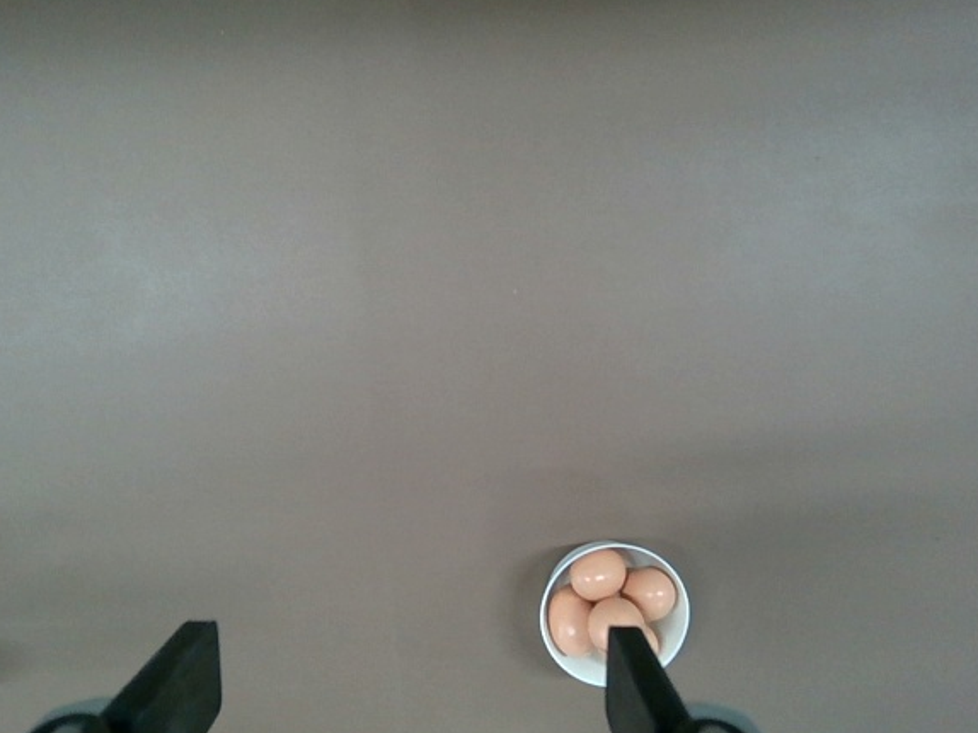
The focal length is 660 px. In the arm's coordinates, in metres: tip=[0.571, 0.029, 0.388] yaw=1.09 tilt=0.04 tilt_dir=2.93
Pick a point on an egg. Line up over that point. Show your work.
Egg: at (597, 575)
Spot straight below the gripper: (450, 437)
Offset right in the picture ≈ 0.114 m
Offset up in the picture ≈ -0.103 m
Picture right, in the arm's axes = (cos(yaw), sin(yaw)) = (cos(1.09), sin(1.09)) = (0.462, 0.887)
Picture up, in the arm's axes = (-sin(yaw), cos(yaw)) = (-0.887, 0.462)
Move = offset right × picture right + offset up × picture up = 0.114 × (0.462, 0.887) + (-0.103) × (-0.887, 0.462) = (0.144, 0.054) m
Goal = tip + move = (0.571, 0.029) + (0.144, 0.054) = (0.715, 0.083) m
Distance to move = √(0.144² + 0.054²) = 0.154 m
Lined up to begin with (within 0.02 m)? 0.154 ≥ 0.02, so no
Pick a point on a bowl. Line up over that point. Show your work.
Bowl: at (588, 669)
Spot straight below the gripper: (450, 437)
Offset right in the picture ≈ 0.109 m
Offset up in the picture ≈ -0.183 m
Picture right, in the arm's axes = (cos(yaw), sin(yaw)) = (cos(1.09), sin(1.09)) = (0.462, 0.887)
Picture up, in the arm's axes = (-sin(yaw), cos(yaw)) = (-0.887, 0.462)
Move = offset right × picture right + offset up × picture up = 0.109 × (0.462, 0.887) + (-0.183) × (-0.887, 0.462) = (0.213, 0.012) m
Goal = tip + move = (0.571, 0.029) + (0.213, 0.012) = (0.784, 0.041) m
Distance to move = √(0.213² + 0.012²) = 0.213 m
Lined up to begin with (within 0.02 m)? 0.213 ≥ 0.02, so no
